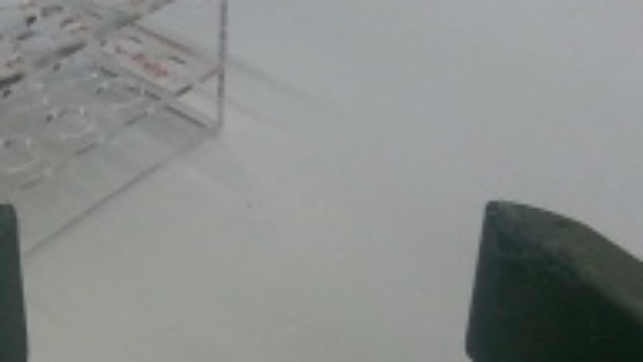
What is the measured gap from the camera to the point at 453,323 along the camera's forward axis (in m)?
0.234

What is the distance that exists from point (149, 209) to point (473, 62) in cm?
17.6

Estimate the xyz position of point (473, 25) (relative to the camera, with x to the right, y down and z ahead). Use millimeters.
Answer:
(72, -75, 386)

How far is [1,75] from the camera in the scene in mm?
199

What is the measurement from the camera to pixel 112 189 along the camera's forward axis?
26.3 centimetres

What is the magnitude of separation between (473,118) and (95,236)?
16.6 cm

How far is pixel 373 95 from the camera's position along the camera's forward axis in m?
0.330

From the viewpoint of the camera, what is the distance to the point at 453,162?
298 millimetres

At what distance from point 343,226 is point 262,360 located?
0.066 metres

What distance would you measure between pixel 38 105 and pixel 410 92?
162 mm

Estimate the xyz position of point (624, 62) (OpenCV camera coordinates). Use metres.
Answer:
(0.136, -0.053, 0.370)

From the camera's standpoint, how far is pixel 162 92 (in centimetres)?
26.5

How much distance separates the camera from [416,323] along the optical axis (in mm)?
232

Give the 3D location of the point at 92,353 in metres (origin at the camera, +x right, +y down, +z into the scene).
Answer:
(-0.069, 0.052, 0.207)

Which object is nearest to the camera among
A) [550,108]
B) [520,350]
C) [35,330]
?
[520,350]

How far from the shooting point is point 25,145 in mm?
233

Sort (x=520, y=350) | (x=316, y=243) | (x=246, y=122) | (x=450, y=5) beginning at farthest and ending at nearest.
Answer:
(x=450, y=5) > (x=246, y=122) > (x=316, y=243) > (x=520, y=350)

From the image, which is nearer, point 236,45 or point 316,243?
point 316,243

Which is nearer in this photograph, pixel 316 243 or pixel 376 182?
pixel 316 243

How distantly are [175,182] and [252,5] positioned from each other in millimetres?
146

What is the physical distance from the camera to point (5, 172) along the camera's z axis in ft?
0.727

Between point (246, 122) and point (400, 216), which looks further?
point (246, 122)

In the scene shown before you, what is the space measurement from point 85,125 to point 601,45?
10.02 inches
